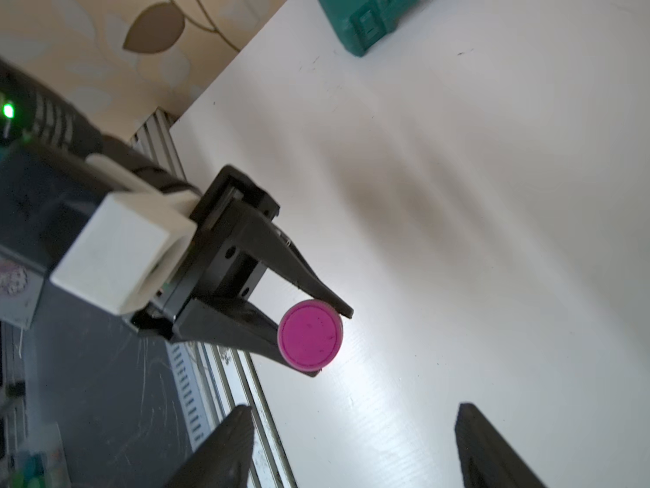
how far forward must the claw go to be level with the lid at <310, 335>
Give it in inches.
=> I'd say 2.4 in.
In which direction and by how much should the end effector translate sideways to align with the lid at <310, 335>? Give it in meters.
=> Estimate: 0.021 m to the left.
